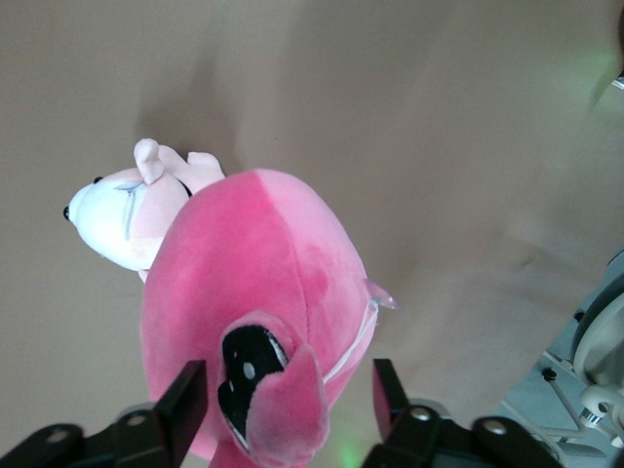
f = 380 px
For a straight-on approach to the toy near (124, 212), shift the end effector 6.3 in left and 2.4 in up.
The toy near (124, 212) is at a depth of 13.3 in.
